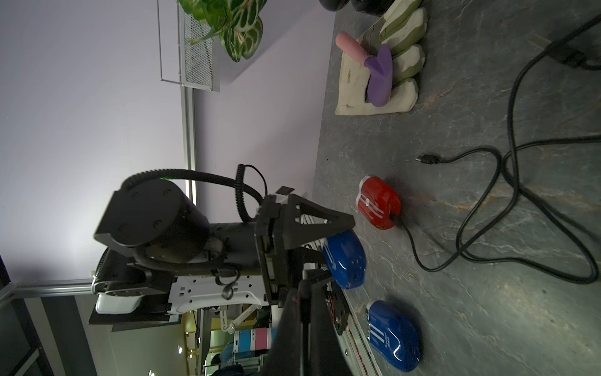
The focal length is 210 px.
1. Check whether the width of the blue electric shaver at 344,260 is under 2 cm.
no
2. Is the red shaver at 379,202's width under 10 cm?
yes
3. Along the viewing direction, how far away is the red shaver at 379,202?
26.9 cm
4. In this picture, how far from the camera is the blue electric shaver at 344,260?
20.3 cm
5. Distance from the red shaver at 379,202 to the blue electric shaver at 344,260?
9.9 cm
